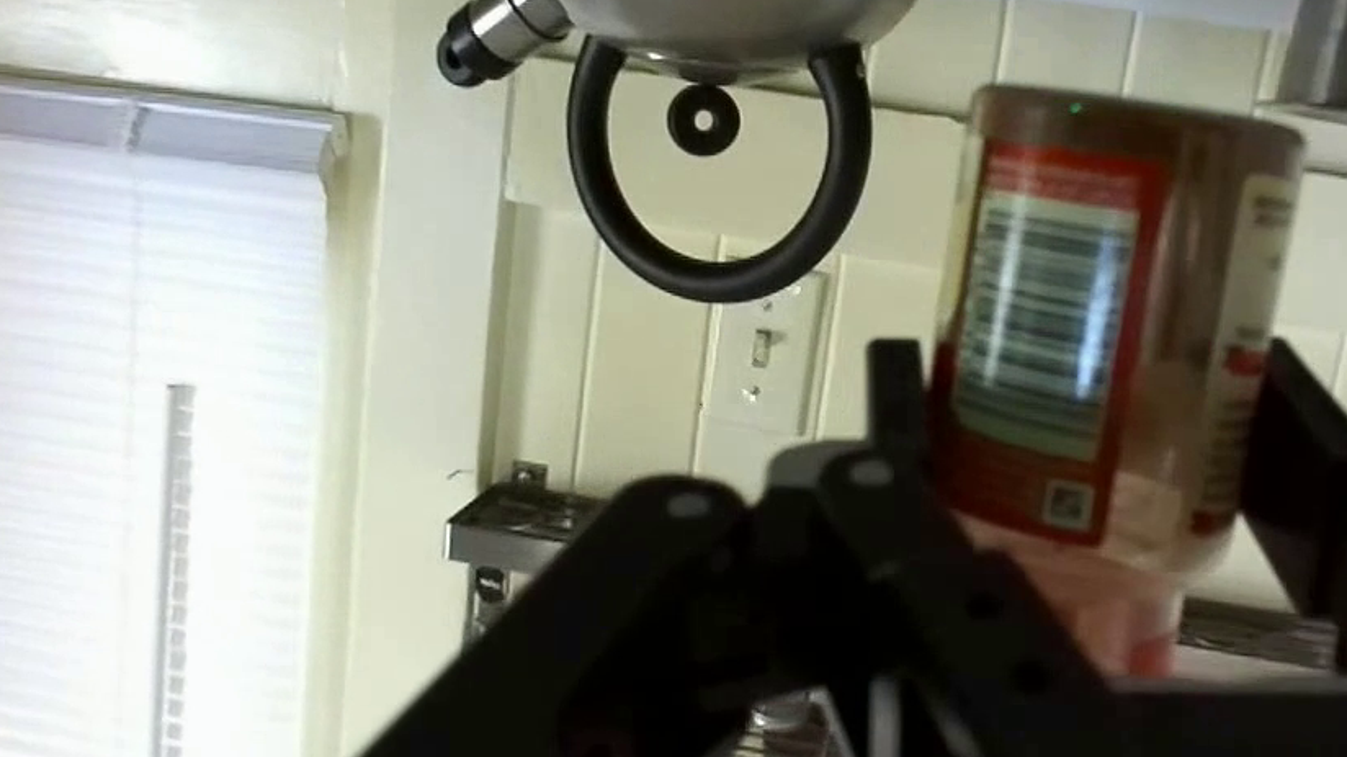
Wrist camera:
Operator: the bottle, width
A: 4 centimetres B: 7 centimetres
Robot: A
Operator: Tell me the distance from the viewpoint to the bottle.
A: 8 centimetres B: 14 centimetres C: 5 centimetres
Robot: B
